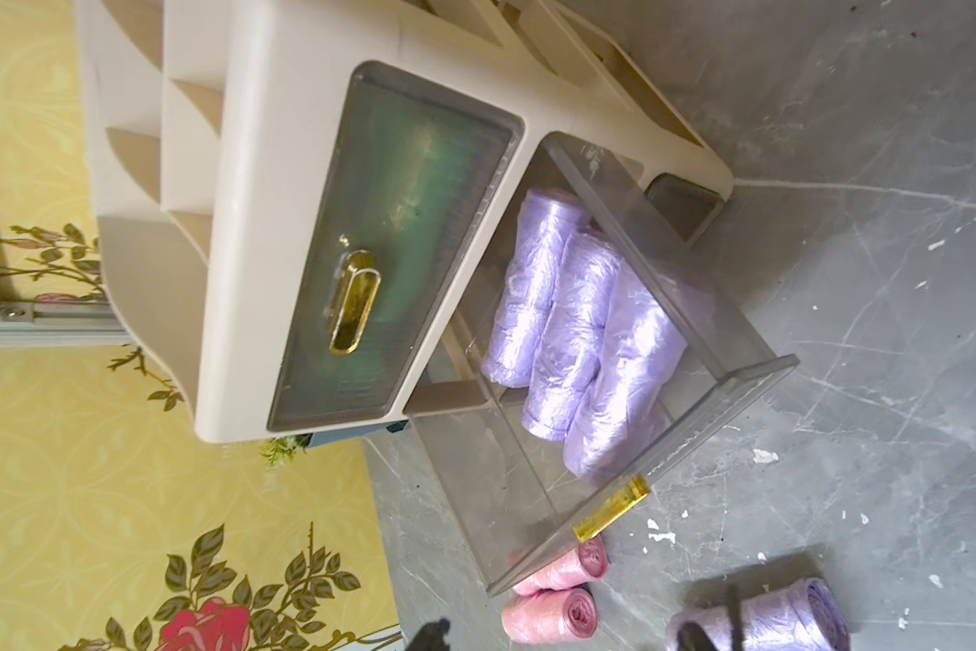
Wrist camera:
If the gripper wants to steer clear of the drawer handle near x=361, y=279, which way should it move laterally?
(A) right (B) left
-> A
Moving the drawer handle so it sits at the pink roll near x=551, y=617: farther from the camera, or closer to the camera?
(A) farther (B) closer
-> A
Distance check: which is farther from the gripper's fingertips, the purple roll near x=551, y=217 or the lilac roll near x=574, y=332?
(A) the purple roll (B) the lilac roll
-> A
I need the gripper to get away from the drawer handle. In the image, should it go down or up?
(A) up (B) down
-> B
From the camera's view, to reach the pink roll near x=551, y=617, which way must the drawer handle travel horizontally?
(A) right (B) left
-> A
